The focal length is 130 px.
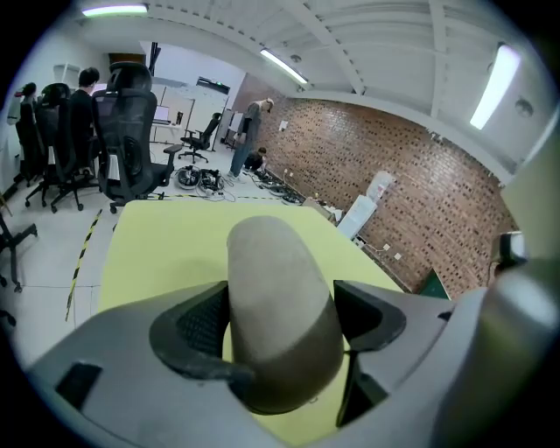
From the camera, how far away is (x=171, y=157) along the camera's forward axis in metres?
0.785

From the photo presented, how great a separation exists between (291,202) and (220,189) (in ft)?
4.262

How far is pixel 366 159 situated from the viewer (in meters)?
2.021

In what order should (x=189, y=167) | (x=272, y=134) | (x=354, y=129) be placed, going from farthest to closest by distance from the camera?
(x=272, y=134) > (x=354, y=129) > (x=189, y=167)

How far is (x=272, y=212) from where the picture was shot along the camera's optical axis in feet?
1.275

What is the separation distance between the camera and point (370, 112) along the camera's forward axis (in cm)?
179.3

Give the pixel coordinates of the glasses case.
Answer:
(271, 262)

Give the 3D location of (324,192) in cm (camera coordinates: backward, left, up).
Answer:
(-269.0, -94.0, 55.7)

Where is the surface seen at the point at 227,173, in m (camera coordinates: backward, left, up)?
(-2.536, 1.069, 0.938)

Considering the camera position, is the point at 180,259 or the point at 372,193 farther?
the point at 372,193

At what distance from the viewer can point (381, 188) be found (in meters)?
1.694

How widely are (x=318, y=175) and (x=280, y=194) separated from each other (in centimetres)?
97.5

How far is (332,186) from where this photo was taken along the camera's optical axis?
8.383 ft

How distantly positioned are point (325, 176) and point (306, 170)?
51.5cm

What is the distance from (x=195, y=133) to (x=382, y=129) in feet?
11.576

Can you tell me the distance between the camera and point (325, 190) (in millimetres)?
2670

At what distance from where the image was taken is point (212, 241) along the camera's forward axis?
21.2 centimetres
